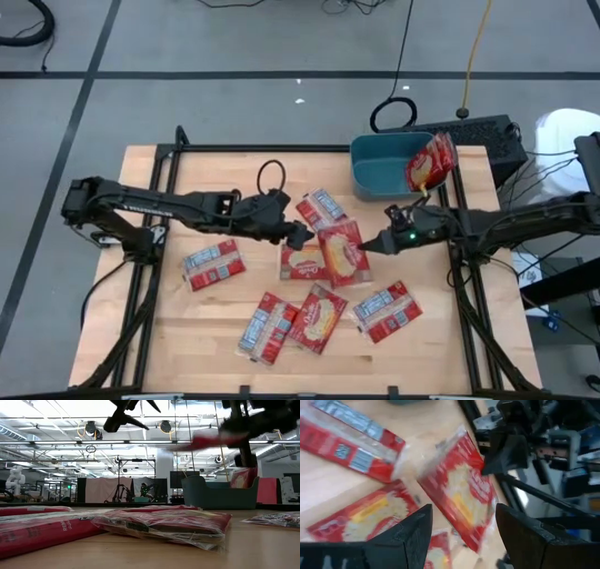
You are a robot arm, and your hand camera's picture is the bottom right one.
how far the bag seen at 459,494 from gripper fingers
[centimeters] 10.1
